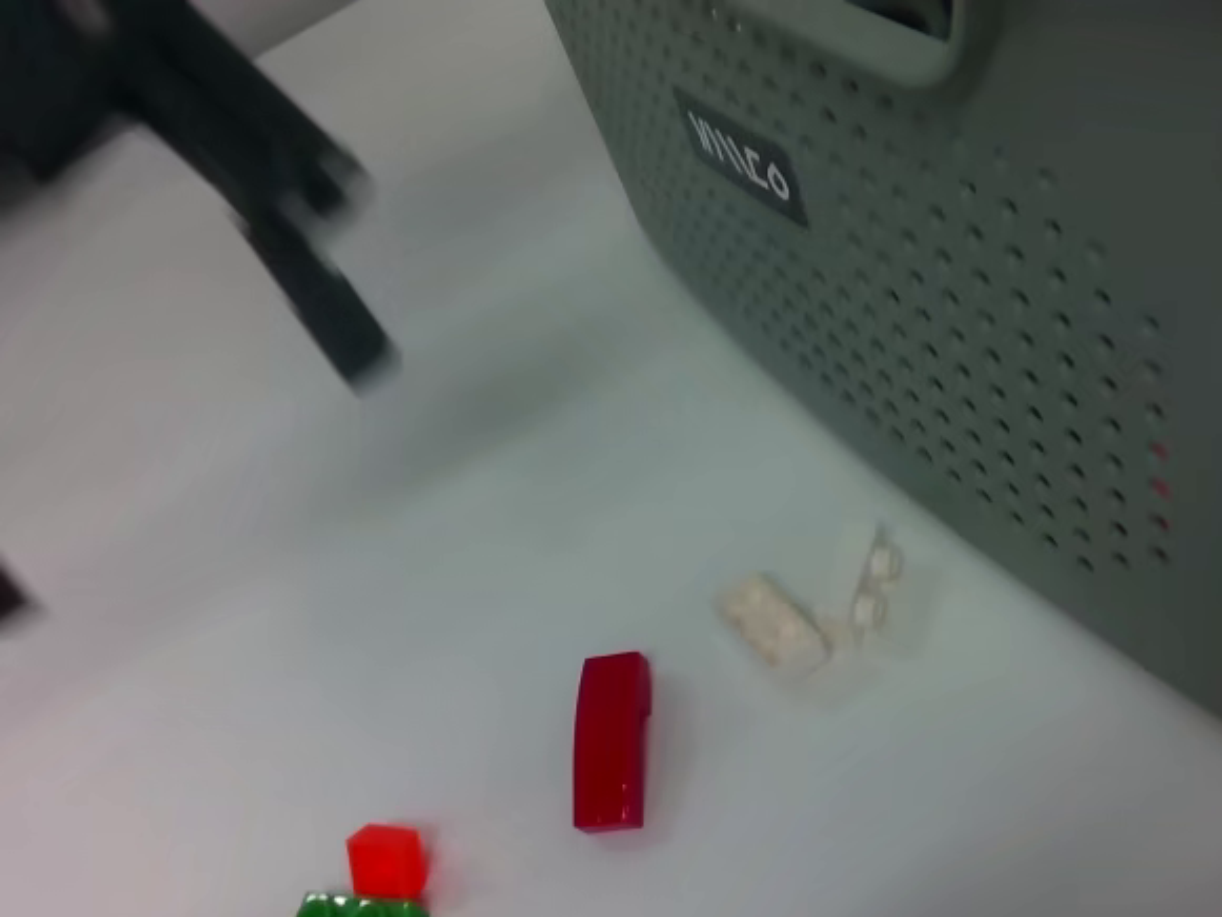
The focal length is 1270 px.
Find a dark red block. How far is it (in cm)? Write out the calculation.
Location: (613, 741)
Opposite edges: (605, 828), (617, 652)
Size in pixels = sqrt((617 - 605)**2 + (828 - 652)**2) = 176 px
Actual size ~ 4.6 cm
Distance = focal length * actual size / size in pixels = 1270 * 4.6 / 176 = 33.2 cm
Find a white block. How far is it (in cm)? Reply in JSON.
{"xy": [772, 623], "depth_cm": 33.3}
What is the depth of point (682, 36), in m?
0.29
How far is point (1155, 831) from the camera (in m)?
0.28
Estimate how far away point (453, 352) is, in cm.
46.4
